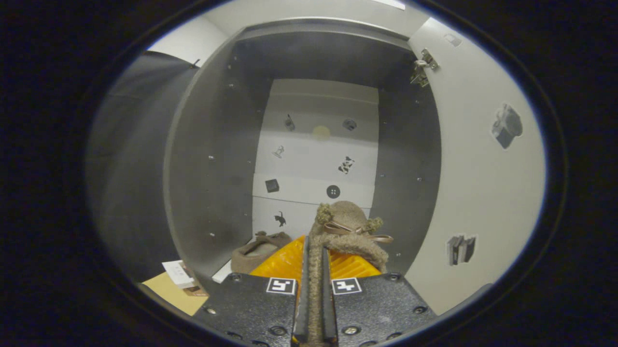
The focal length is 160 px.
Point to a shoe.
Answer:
(345, 231)

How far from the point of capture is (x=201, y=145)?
0.684ft

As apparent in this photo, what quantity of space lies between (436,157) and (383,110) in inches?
10.72

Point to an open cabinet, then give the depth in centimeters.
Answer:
(212, 159), 24.7 centimeters

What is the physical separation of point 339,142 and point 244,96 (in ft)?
0.933

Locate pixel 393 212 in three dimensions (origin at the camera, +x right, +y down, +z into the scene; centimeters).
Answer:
(15.9, 8.5, 27.1)

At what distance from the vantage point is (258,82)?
1.074 ft

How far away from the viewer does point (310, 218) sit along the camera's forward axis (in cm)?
41.3

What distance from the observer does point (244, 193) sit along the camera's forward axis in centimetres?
37.5

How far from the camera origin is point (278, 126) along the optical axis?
0.413 m

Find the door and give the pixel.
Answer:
(483,183)

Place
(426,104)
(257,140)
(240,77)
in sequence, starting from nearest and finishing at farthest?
(426,104) < (240,77) < (257,140)

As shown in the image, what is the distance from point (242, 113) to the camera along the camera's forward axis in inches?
12.35

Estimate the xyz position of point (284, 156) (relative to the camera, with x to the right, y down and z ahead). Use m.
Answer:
(-0.078, -0.059, 0.412)

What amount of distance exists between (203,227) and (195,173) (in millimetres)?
116

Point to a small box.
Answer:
[177,274]

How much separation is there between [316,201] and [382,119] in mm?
320

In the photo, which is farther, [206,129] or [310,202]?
[310,202]

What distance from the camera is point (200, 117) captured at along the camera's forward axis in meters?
0.189

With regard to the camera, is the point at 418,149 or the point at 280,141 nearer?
the point at 418,149

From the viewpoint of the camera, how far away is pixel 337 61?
0.308m
